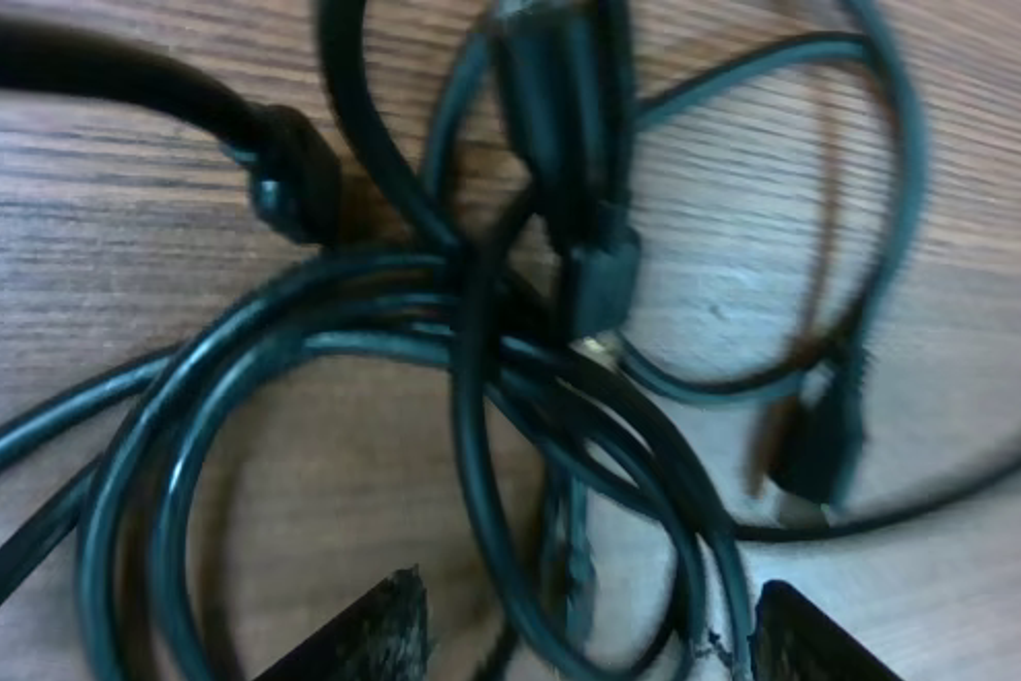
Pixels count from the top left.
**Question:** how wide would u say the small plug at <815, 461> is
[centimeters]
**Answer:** 2 cm.

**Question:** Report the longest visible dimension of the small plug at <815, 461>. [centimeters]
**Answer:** 4 cm.

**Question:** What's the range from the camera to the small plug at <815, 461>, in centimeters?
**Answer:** 18 cm.

